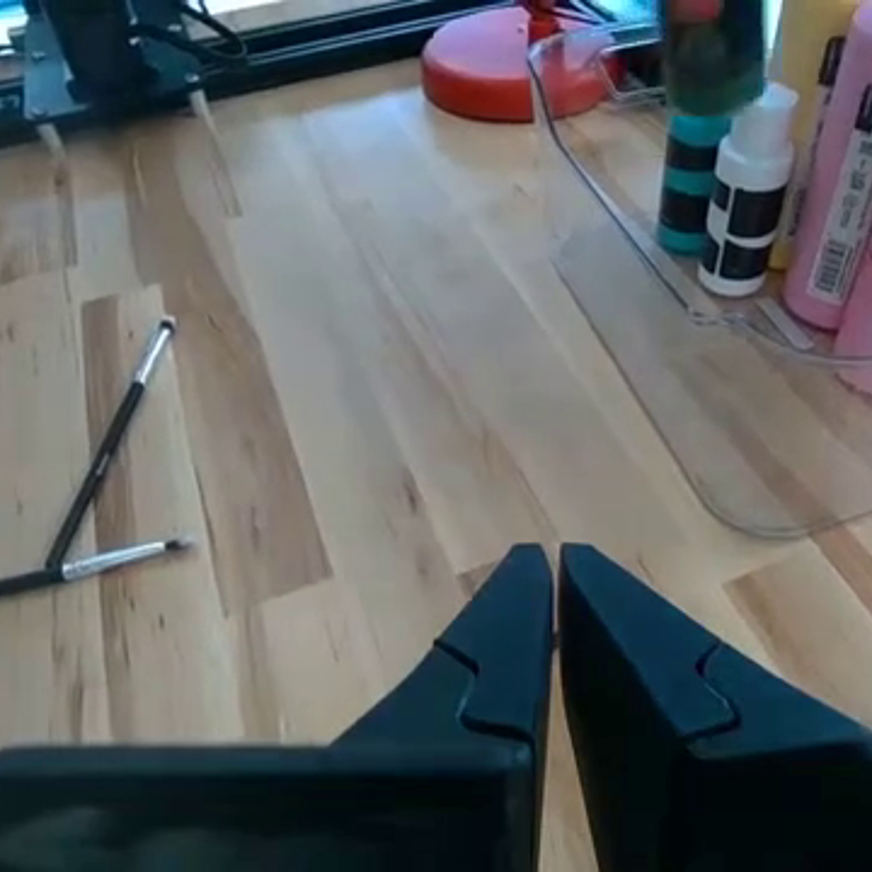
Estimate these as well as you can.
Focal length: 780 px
Before the grasp: does the tiny bottle seen at (x=754, y=161) fit within a 68 millimetres grip aperture?
A: No
B: Yes
B
Measure the tiny bottle seen at (x=754, y=161) for me, longest side.
A: 103 millimetres
B: 48 millimetres
A
I'd like the distance from the camera to the tiny bottle seen at (x=754, y=161).
A: 722 millimetres
B: 1460 millimetres
C: 357 millimetres
C
